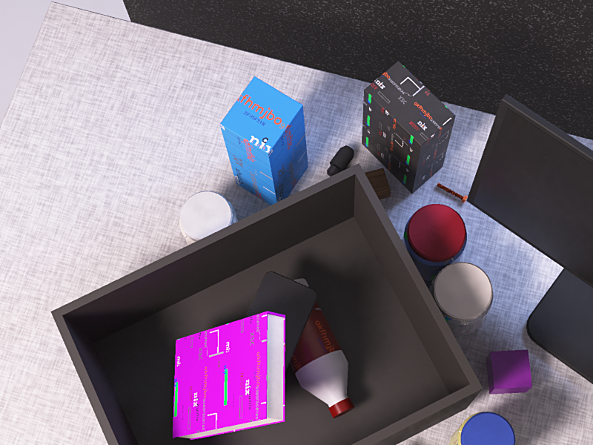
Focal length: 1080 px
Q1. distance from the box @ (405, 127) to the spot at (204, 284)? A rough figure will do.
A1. 1 foot

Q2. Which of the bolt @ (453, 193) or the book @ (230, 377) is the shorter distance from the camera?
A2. The book

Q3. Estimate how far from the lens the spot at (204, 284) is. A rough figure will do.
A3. 5 feet

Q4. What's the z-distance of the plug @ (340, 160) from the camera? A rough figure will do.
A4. 5 feet

